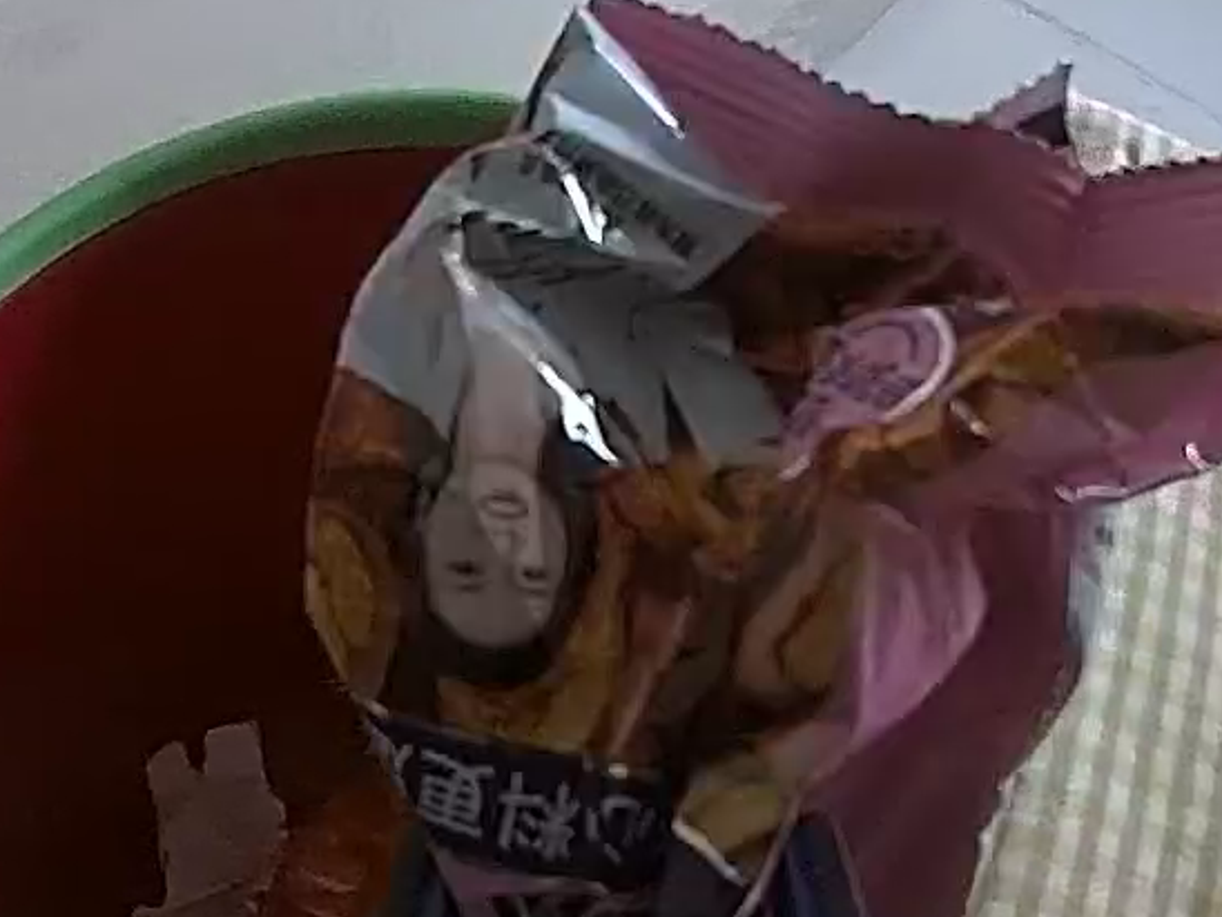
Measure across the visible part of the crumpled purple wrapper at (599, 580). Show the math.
Real size ≈ 6.8 cm
Opposite edges: (316, 426), (998, 797)
Size in the image = √((998 − 316)² + (797 − 426)²) = 776 px
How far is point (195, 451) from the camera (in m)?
0.358
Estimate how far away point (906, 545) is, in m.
0.101
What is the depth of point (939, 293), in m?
0.114
